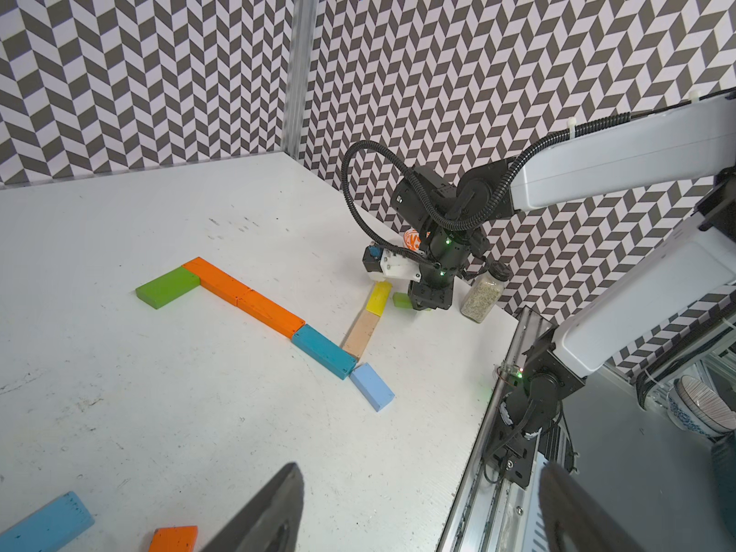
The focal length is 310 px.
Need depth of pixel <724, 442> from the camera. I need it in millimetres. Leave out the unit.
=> 483
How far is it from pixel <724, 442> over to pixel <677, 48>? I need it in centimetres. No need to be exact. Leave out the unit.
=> 66
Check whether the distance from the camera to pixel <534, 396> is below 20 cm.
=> No
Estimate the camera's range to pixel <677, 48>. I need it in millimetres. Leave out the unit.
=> 424
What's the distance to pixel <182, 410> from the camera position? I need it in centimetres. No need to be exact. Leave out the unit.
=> 34
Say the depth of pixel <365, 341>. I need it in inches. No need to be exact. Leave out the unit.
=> 18
